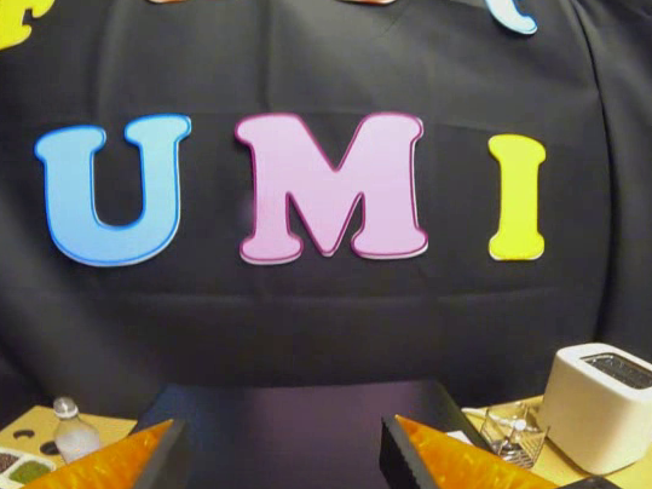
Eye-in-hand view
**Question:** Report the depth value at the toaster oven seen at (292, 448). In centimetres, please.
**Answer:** Approx. 28.5 cm

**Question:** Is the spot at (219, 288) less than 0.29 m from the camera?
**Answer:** No

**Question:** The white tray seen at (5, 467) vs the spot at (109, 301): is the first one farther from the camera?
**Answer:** No

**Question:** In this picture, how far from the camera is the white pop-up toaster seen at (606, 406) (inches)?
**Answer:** Approx. 15.4 in

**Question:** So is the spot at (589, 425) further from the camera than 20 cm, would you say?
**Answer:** Yes

